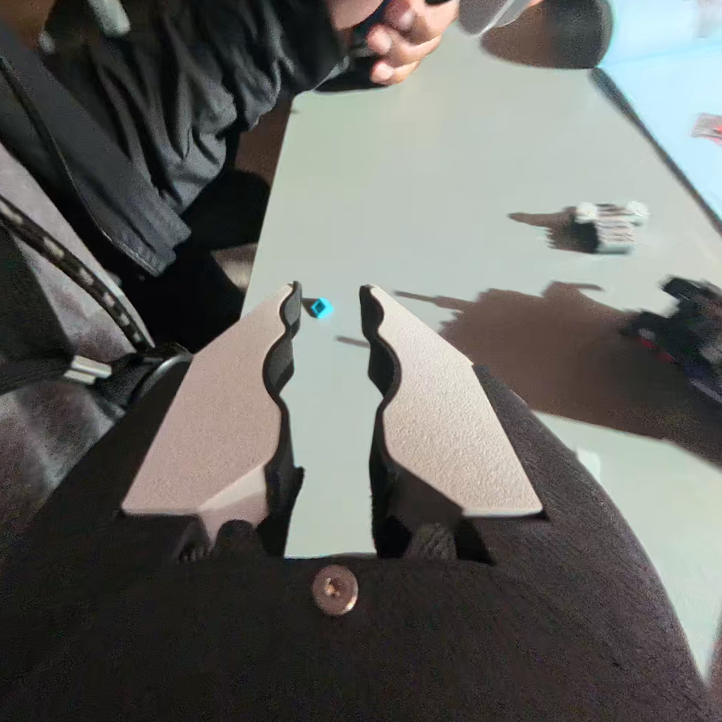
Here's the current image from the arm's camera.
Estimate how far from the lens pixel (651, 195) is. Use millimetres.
around 219 millimetres
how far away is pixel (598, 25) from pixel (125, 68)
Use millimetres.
around 344 millimetres
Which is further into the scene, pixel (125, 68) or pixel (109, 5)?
pixel (109, 5)
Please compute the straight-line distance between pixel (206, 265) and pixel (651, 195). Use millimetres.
around 291 millimetres
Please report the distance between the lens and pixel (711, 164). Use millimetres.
around 224 millimetres
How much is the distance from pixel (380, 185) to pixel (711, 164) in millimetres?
around 188 millimetres
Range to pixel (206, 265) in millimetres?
around 284 millimetres
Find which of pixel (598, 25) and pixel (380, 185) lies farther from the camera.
pixel (598, 25)
